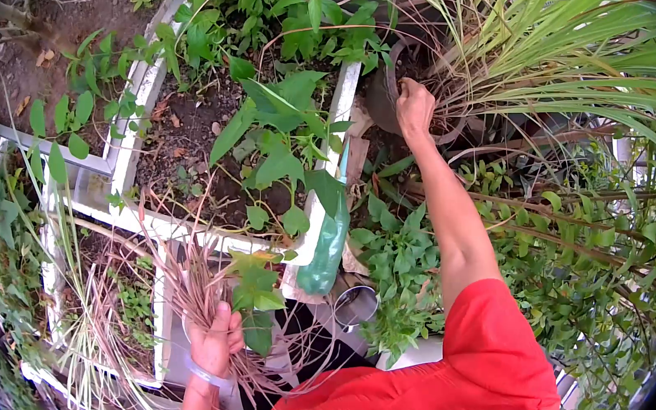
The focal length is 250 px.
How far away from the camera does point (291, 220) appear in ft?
1.291

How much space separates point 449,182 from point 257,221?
30.2 centimetres

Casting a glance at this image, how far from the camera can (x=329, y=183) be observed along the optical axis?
0.315 m

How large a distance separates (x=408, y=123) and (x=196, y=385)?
47.5 cm

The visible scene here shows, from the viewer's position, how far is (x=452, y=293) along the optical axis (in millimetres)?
273

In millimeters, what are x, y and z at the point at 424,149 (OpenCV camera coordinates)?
(149, -83, 364)

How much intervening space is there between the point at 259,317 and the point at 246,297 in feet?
0.121

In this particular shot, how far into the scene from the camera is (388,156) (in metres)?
0.775

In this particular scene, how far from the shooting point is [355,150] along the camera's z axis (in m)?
0.631

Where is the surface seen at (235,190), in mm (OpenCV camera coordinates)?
(-192, -29, 504)

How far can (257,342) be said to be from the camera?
316 mm

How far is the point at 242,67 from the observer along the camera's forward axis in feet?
1.177

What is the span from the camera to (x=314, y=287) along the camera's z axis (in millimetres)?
610

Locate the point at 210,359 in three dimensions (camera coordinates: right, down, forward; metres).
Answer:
(-0.126, 0.172, 0.219)

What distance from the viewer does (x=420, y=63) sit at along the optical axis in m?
0.536

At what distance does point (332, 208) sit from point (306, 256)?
0.195 meters
